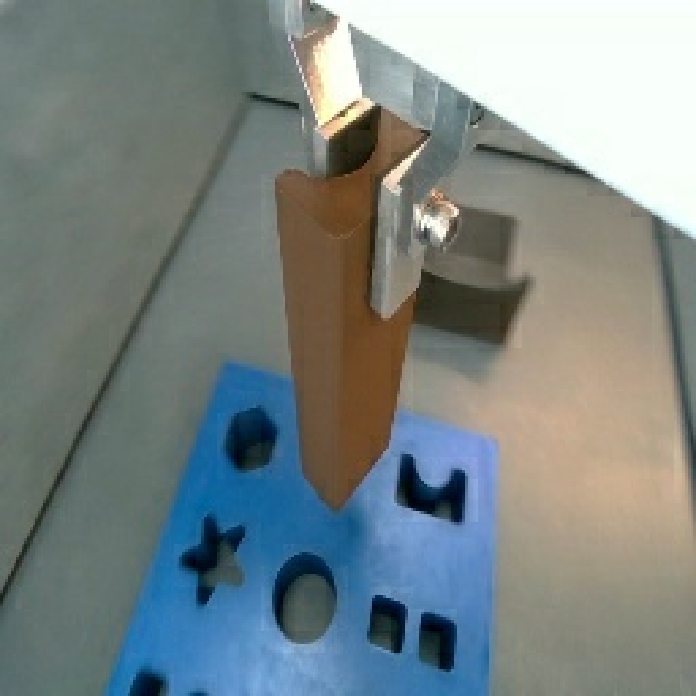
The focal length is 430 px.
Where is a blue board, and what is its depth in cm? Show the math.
Position in the image: (409, 561)
Endpoints: (168, 529), (494, 538)
Size in pixels = √((494 - 168)² + (538 - 529)²) = 326 px
Real size ≈ 23.1 cm
Depth = focal length · real size / size in pixels = 430 · 23.1 / 326 = 30.5 cm
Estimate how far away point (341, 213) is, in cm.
12.9
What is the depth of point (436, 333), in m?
0.435
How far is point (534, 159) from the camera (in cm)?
55.0
